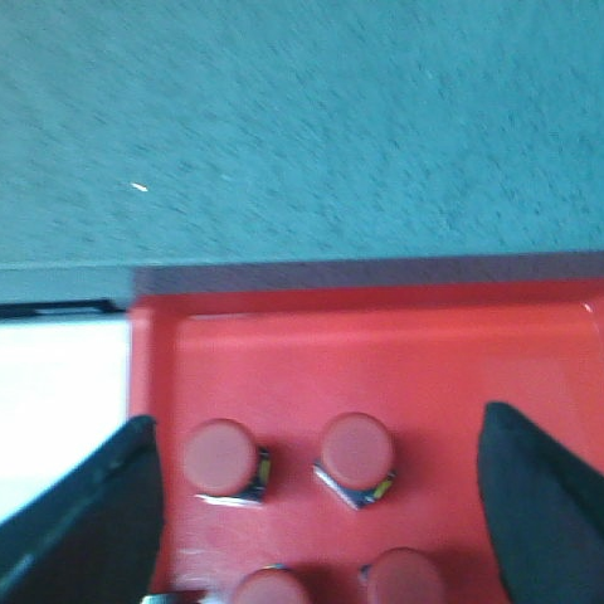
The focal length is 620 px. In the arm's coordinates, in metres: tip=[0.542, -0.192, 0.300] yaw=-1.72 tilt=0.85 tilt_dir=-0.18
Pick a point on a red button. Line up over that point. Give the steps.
Red button: pixel (220, 452)
Where the gripper would land: (315, 567)
Gap right in the picture ≈ -0.046 m
Gap up in the picture ≈ 0.047 m
Picture right, in the arm's axes = (cos(yaw), sin(yaw)) = (cos(-1.72), sin(-1.72)) = (-0.149, -0.989)
Picture up, in the arm's axes = (-sin(yaw), cos(yaw)) = (0.989, -0.149)
Move = gap right * picture right + gap up * picture up = -0.046 * (-0.149, -0.989) + 0.047 * (0.989, -0.149) = (0.053, 0.038) m
New position = tip + move = (0.542, -0.192) + (0.053, 0.038) = (0.595, -0.154) m
Distance to move = sqrt(0.053^2 + 0.038^2) = 0.065 m
Lined up before moving (within 0.02 m)? 0.065 >= 0.02, so no
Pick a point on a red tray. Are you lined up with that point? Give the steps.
Red tray: pixel (279, 361)
Where the gripper would land: (315, 567)
Gap right in the picture ≈ -0.021 m
Gap up in the picture ≈ 0.121 m
Picture right, in the arm's axes = (cos(yaw), sin(yaw)) = (cos(-1.72), sin(-1.72)) = (-0.149, -0.989)
Picture up, in the arm's axes = (-sin(yaw), cos(yaw)) = (0.989, -0.149)
Move = gap right * picture right + gap up * picture up = -0.021 * (-0.149, -0.989) + 0.121 * (0.989, -0.149) = (0.123, 0.003) m
New position = tip + move = (0.542, -0.192) + (0.123, 0.003) = (0.665, -0.189) m
Distance to move = sqrt(0.123^2 + 0.003^2) = 0.123 m
Lined up (within 0.02 m)? 0.123 >= 0.02, so no
